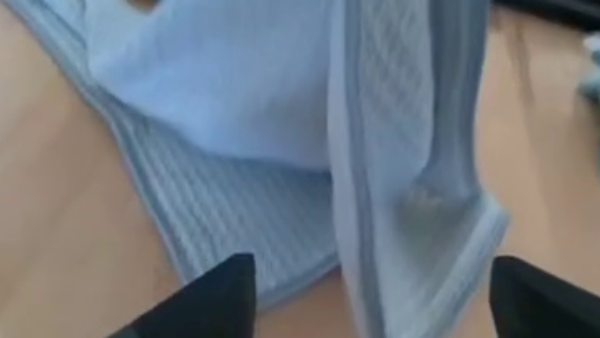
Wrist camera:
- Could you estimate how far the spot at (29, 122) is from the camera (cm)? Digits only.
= 26.7
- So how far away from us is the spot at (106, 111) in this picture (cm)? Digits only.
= 28.1
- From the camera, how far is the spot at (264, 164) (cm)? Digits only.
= 27.4
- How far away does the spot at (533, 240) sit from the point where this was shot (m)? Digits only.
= 0.284
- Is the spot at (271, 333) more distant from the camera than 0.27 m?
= No
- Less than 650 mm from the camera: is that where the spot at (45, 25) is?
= Yes
